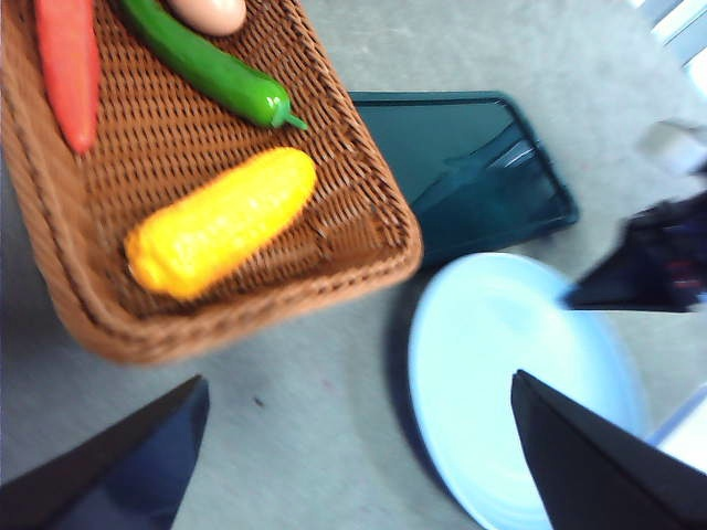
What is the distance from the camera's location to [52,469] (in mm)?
80

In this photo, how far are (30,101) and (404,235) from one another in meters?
0.205

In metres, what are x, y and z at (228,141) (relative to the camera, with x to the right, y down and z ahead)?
(-0.090, -0.084, 0.339)

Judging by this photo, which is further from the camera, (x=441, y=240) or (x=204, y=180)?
(x=441, y=240)

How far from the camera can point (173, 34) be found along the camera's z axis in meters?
0.326

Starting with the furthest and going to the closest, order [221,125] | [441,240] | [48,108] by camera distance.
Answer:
[441,240]
[221,125]
[48,108]

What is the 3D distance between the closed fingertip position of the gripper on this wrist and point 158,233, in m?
0.156

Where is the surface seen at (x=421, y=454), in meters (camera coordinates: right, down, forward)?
(0.037, 0.119, 0.316)

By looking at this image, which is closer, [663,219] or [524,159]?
[663,219]

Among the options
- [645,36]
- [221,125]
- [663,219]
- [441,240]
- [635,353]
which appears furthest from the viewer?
[645,36]

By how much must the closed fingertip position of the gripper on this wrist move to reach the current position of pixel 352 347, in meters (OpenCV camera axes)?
(-0.007, 0.024, 0.204)

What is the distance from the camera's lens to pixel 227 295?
0.933 feet

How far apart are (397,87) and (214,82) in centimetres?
20.0

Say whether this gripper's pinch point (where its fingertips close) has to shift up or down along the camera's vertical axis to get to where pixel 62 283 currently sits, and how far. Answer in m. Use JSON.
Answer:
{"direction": "up", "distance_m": 0.023}

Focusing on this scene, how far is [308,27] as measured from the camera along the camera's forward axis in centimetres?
35.1

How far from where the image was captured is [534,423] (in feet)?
0.348

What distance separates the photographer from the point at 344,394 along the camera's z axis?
31.0 centimetres

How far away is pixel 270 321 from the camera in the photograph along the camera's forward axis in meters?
0.242

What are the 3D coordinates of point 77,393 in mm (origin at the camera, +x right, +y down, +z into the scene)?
(-138, 63, 246)

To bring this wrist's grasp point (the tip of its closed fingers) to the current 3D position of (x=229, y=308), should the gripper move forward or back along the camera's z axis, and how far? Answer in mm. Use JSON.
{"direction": "forward", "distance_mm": 109}

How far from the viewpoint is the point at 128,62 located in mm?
331

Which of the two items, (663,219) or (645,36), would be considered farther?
(645,36)

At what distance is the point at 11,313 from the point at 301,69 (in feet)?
0.755

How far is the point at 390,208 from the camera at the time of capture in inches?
12.38

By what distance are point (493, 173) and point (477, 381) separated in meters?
0.211

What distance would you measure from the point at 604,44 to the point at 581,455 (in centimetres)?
82.6

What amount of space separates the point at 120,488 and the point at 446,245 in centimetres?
33.9
